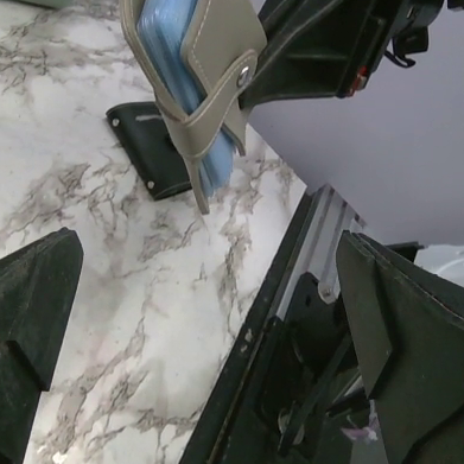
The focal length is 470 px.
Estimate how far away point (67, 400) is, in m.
0.297
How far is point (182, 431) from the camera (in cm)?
33.9
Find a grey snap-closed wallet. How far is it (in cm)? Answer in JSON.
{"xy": [226, 39], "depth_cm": 17.9}
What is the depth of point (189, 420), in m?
0.347
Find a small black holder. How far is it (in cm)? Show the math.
Position in the image: (138, 126)
Edge pixels: (127, 103), (173, 194)
Apparent size = √((173 − 127)² + (194 − 103)²) = 102 px
Physical size ≈ 10.5 cm
Depth = focal length × physical size ÷ apparent size = 470 × 10.5 ÷ 102 = 48.4 cm
